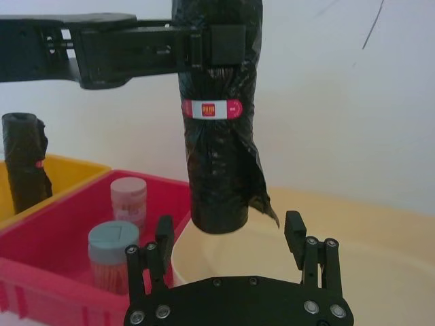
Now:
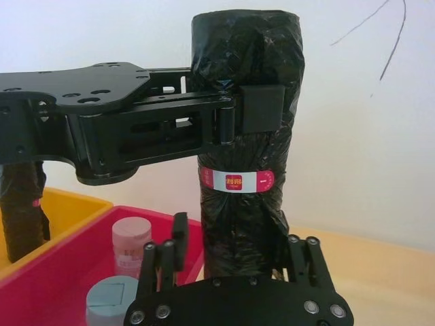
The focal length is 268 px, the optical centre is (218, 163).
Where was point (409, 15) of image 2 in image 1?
out of view
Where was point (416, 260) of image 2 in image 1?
[387, 217]
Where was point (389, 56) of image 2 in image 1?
[369, 25]
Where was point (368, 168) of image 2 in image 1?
[348, 134]
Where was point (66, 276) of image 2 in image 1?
[69, 227]
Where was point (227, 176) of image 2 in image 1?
[203, 105]
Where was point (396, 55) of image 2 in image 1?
[376, 24]
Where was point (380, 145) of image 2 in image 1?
[360, 112]
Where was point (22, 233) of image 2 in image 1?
[28, 191]
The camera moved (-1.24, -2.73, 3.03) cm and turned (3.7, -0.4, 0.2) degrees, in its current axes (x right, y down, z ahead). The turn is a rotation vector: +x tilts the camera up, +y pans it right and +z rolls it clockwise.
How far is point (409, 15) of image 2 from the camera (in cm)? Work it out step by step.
In image 1: out of view, so can't triangulate
Estimated depth: about 33.5 cm
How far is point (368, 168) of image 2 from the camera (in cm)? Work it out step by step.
In image 1: (348, 134)
Lens distortion: small
With the camera's turn undone = (348, 134) rotated by (-3.7, 0.4, -0.2) degrees = (350, 151)
Disparity in x = 350 - 368 = -18 px
Pixels from centre = 350 - 218 = 132 px
Depth = (focal length * move right - pixels from centre * move ahead) / disparity = (268 * (-1.24) - 132 * 3.03) / (-18) = (-332.32 - 399.96) / (-18) = -732.28 / (-18) = 40.7 cm
